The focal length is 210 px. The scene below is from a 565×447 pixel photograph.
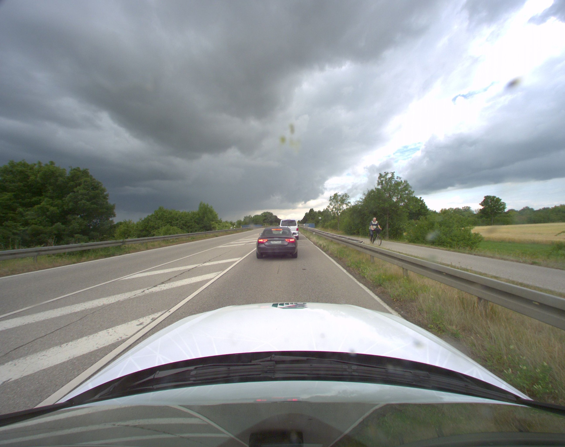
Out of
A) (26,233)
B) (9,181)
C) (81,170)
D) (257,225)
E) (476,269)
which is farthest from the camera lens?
(257,225)

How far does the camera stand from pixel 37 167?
2032cm

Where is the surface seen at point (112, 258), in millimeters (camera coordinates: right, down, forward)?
(-8219, 1711, 10006)

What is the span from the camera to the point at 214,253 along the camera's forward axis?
1138 centimetres

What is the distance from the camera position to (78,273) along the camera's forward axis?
6.99 m

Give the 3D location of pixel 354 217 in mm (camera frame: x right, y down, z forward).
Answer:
(8357, -562, 25928)

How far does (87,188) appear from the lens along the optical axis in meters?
20.3

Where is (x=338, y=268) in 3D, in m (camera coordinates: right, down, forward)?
(1.78, 1.53, 7.16)

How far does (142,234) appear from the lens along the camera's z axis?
28.7 m

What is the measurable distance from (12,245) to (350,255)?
24.0 metres

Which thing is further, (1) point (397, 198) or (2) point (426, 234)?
(1) point (397, 198)

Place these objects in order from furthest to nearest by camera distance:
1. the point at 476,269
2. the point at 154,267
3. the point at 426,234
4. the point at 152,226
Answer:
the point at 152,226 → the point at 426,234 → the point at 154,267 → the point at 476,269

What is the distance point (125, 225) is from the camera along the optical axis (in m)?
44.8

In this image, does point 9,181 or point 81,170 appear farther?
point 81,170

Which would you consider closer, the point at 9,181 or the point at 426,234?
the point at 426,234

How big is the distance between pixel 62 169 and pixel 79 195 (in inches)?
161

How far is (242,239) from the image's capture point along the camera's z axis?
20.7 m

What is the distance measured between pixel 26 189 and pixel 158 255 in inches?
742

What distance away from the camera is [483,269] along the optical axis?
21.5ft

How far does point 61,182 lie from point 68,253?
591 inches

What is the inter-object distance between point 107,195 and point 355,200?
2684cm

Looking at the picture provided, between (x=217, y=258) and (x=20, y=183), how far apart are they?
77.8 feet

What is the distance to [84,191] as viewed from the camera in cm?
1953
